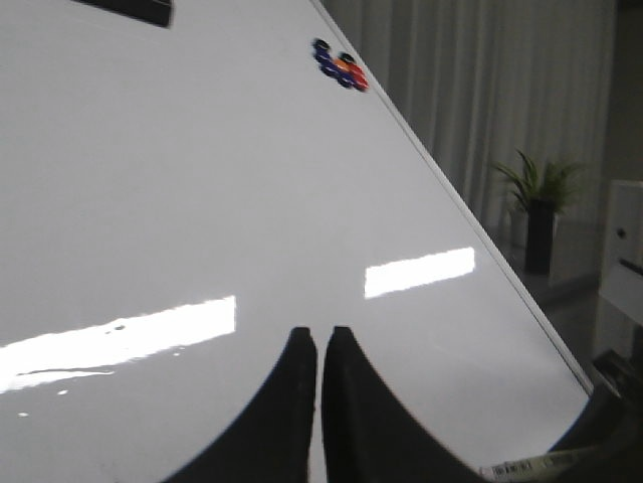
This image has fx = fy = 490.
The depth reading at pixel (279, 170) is 0.550 m.
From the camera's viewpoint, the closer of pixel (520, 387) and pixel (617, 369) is pixel (617, 369).
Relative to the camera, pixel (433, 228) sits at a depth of 0.638 m.
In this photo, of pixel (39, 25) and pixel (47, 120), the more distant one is pixel (39, 25).
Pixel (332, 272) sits 0.492 m from the camera.
